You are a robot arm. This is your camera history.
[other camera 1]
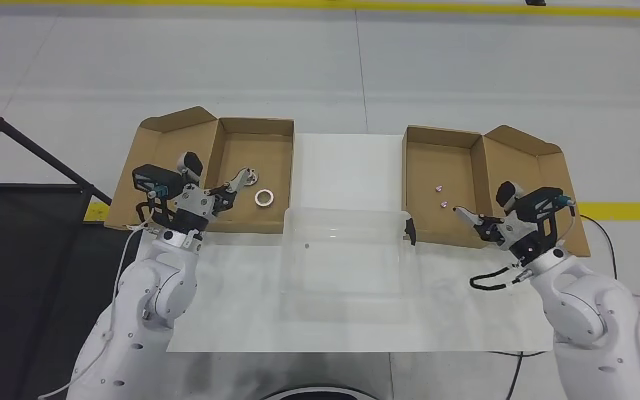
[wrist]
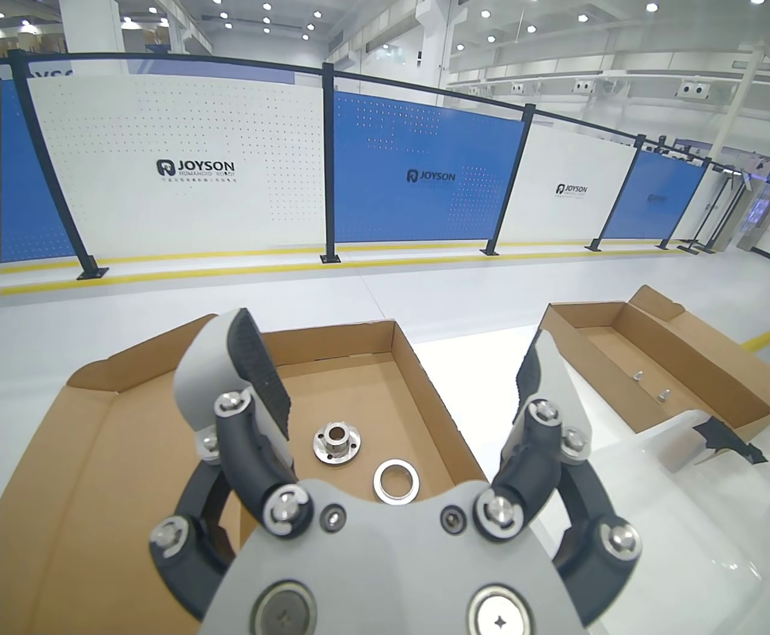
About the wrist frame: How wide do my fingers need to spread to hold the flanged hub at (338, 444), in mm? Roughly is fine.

58 mm

